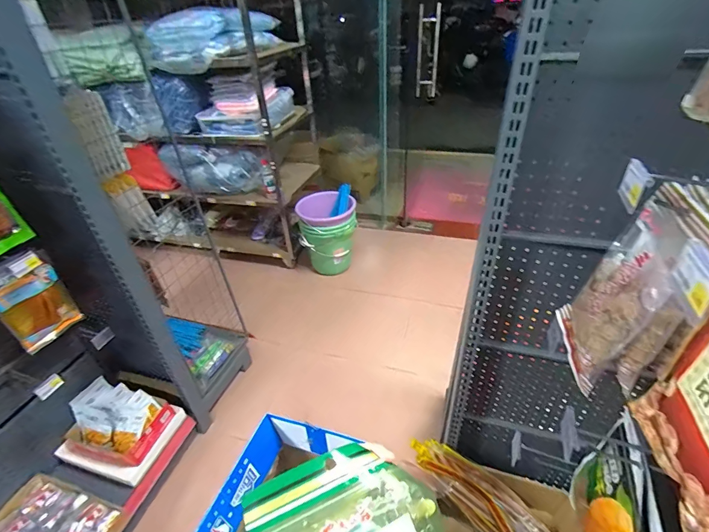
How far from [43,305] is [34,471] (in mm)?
618

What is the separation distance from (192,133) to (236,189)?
36.6cm

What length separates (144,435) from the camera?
49.84 inches

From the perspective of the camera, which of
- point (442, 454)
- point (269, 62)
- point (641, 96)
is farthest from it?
point (269, 62)

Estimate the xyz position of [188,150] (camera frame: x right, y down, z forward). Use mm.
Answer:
(-880, -612, 1916)

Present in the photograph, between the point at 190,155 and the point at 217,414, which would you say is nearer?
the point at 217,414

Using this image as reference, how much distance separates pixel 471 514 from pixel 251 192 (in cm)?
183.1

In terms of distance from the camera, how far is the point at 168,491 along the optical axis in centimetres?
143.5

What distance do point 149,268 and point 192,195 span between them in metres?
1.189

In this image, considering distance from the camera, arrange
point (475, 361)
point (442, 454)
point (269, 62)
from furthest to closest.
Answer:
point (269, 62)
point (442, 454)
point (475, 361)

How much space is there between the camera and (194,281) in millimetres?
1254

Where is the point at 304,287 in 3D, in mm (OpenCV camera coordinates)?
(-271, 115, 1947)

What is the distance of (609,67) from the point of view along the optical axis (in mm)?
524

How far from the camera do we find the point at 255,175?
6.972ft

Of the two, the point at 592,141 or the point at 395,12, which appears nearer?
the point at 592,141

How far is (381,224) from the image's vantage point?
2580mm

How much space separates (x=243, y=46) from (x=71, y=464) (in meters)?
1.788

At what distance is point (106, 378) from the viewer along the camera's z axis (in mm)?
1344

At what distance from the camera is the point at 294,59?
78.56 inches

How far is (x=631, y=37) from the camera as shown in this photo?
500mm

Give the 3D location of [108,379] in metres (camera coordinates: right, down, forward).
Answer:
(-0.920, 0.425, 1.351)

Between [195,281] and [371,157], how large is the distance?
6.291ft

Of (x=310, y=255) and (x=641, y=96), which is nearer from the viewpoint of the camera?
(x=641, y=96)
